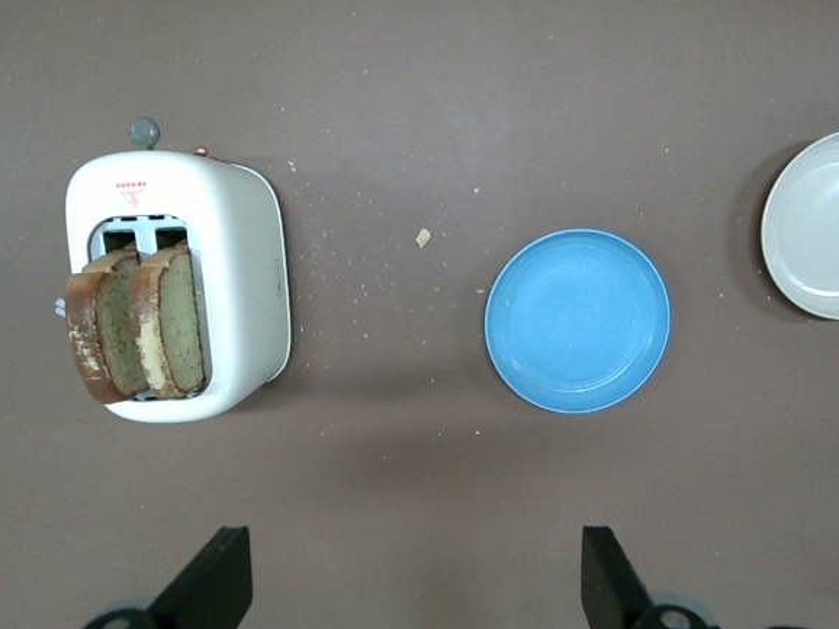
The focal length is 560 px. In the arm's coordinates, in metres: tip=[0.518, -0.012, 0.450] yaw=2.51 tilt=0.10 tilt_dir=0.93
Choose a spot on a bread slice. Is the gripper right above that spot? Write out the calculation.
Bread slice: at (102, 340)
Spot straight below the gripper: (444, 303)
Offset right in the image ≈ -0.234 m
Offset up in the image ≈ 0.015 m (measured in the arm's xy plane; from this camera angle, the point appears below the landing spot)
Image right, in the arm's axes = (cos(yaw), sin(yaw)) = (cos(2.51), sin(2.51)) = (-0.807, 0.590)
Image up, in the arm's axes = (-sin(yaw), cos(yaw)) = (-0.590, -0.807)
Move = offset right × image right + offset up × image up = -0.234 × (-0.807, 0.590) + 0.015 × (-0.590, -0.807) = (0.180, -0.150) m
Goal = tip + move = (0.518, -0.012) + (0.180, -0.150) = (0.698, -0.162) m
Length of the move = √(0.180² + (-0.150)²) = 0.234 m
Lined up (within 0.02 m)? 0.234 ≥ 0.02, so no
